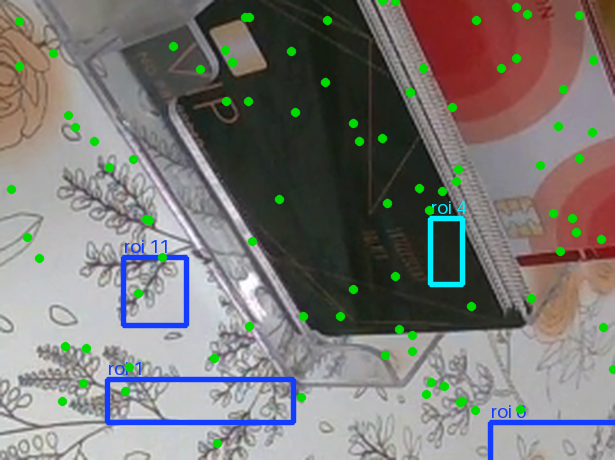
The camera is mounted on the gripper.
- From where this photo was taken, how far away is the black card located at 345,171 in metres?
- 0.181 m.
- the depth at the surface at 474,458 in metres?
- 0.287 m.
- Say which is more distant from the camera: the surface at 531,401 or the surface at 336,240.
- The surface at 531,401.
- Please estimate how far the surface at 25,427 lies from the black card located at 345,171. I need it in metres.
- 0.081 m.
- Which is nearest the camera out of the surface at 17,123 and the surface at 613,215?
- The surface at 17,123.
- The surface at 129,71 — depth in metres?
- 0.186 m.
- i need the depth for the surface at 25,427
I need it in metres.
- 0.169 m.
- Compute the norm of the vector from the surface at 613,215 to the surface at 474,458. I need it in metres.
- 0.120 m.
